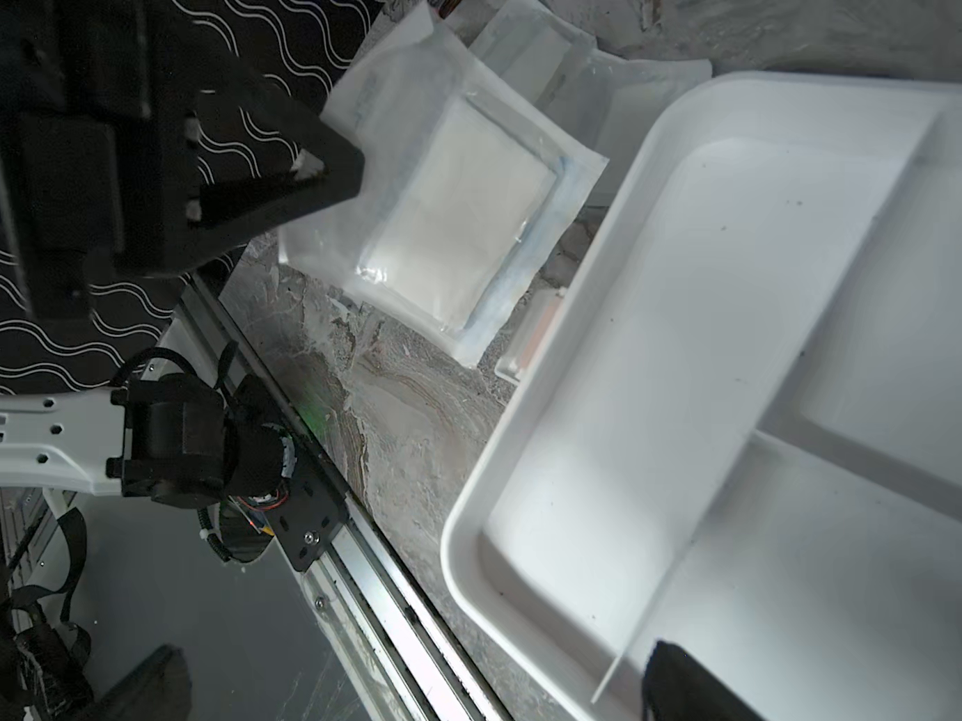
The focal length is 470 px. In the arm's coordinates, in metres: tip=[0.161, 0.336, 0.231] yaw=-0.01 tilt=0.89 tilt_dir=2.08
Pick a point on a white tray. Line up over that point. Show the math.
White tray: at (793, 474)
Where the gripper would land: (577, 613)
Error right in the picture ≈ 0.080 m
Error up in the picture ≈ 0.048 m
Picture right, in the arm's axes = (cos(yaw), sin(yaw)) = (cos(-0.01), sin(-0.01)) = (1.000, -0.010)
Picture up, in the arm's axes = (-sin(yaw), cos(yaw)) = (0.010, 1.000)
Move = error right * picture right + error up * picture up = 0.080 * (1.000, -0.010) + 0.048 * (0.010, 1.000) = (0.080, 0.047) m
Goal = tip + move = (0.161, 0.336) + (0.080, 0.047) = (0.241, 0.383) m
Length of the move = sqrt(0.080^2 + 0.047^2) = 0.093 m
Lined up to begin with (within 0.02 m)? 0.093 >= 0.02, so no
